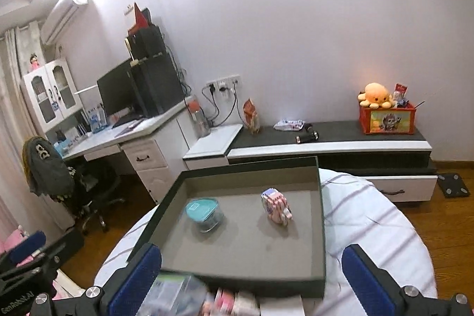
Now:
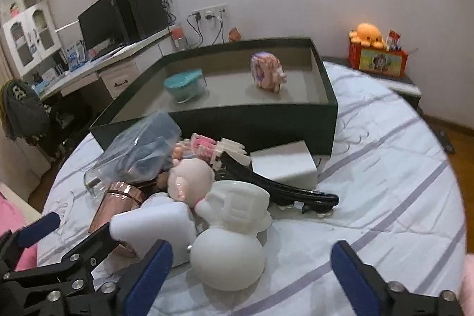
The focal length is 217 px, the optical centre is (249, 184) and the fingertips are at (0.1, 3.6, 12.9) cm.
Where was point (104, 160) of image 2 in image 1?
[149, 304]
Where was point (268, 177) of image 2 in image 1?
out of view
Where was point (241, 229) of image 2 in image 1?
out of view
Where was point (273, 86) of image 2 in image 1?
[282, 222]
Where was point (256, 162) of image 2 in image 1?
[264, 314]
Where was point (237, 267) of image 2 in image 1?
out of view
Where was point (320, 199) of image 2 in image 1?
out of view
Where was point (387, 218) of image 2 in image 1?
out of view
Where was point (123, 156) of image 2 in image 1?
[167, 312]
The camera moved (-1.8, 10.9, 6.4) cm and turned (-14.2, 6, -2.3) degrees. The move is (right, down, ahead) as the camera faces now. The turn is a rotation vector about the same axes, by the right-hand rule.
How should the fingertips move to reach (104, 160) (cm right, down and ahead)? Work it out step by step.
Match in image 1: (149, 304)
Lens distortion: too large to triangulate
Depth ≈ 16.7 cm
Right of the camera ≈ -13.5 cm
Down from the camera ≈ -2.3 cm
Offset = (right, down, depth) − fingertips = (-13.5, -2.3, 16.7) − (0.1, 3.6, 12.9) = (-13.6, -5.9, 3.8) cm
Would closing now pinch that exact spot? no
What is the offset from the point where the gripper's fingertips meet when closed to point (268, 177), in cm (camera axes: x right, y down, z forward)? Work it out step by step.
Match in image 1: out of view, so can't triangulate
Depth ≈ 16.5 cm
Right of the camera = (x − centre x) × depth / focal length = (268 − 249) × 16.5 / 217 = 1.4 cm
Down from the camera = (y − centre y) × depth / focal length = (177 − 184) × 16.5 / 217 = -0.5 cm
Offset = (right, down, depth) − fingertips = (1.4, -0.5, 16.5) − (0.1, 3.6, 12.9) = (1.3, -4.1, 3.6) cm
Would closing now pinch that exact spot? no
